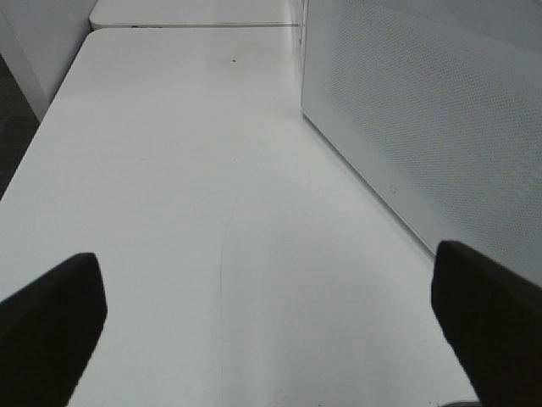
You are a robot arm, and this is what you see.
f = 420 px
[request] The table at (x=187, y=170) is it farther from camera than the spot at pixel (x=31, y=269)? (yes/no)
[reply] Yes
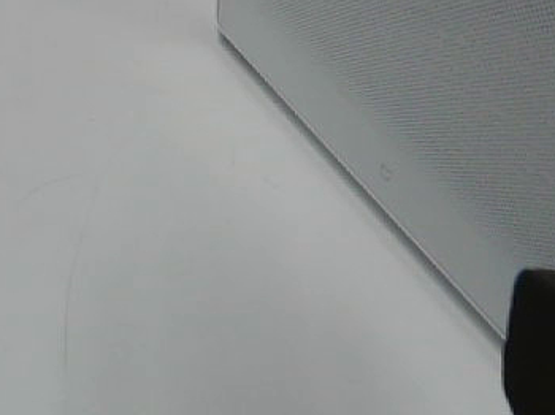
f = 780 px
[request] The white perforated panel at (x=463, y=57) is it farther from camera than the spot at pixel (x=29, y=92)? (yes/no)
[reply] No
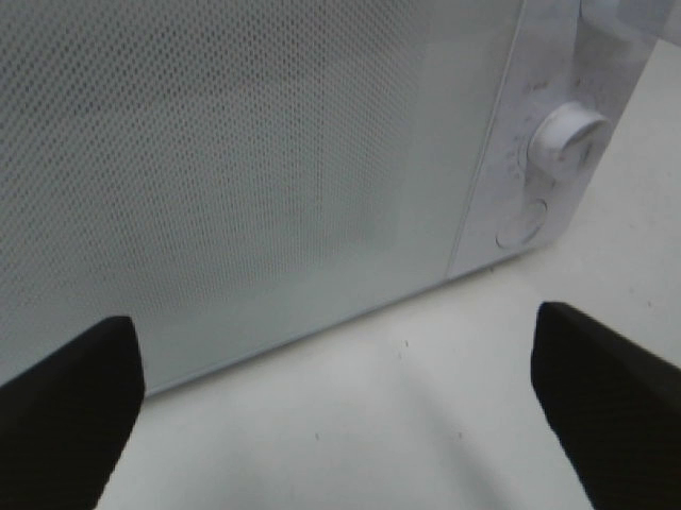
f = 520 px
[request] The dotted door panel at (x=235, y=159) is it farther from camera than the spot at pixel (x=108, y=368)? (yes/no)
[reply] Yes
